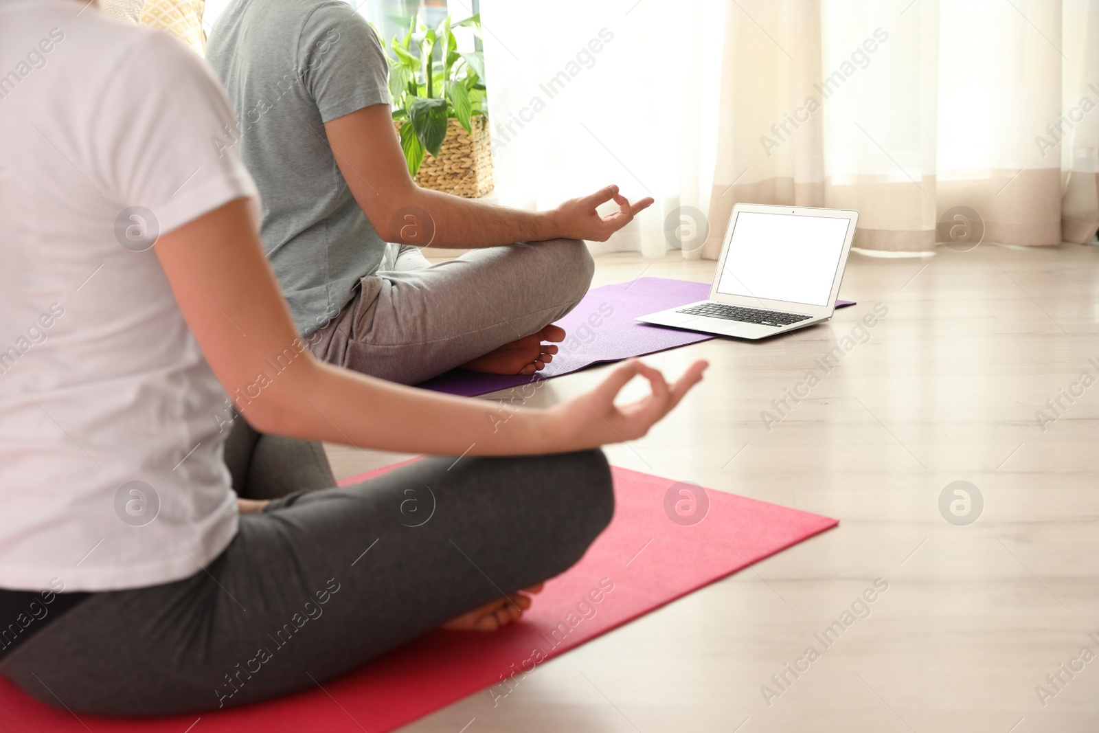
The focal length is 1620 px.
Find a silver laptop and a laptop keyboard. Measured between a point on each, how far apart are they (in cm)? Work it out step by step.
Silver laptop: pixel (772, 274), depth ≈ 327.1 cm
Laptop keyboard: pixel (744, 314), depth ≈ 320.8 cm
Offset in the image plane ≈ 10.5 cm
Depth offset = 327.1 - 320.8 = 6.3 cm
Straight-line distance = sqrt(offset in the image plane^2 + depth offset^2) = sqrt(10.5^2 + 6.3^2) = 12.2 cm
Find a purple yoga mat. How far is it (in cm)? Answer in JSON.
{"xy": [602, 333], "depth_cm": 319.3}
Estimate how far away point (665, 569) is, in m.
2.18
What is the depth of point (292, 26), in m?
2.64
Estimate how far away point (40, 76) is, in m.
1.77
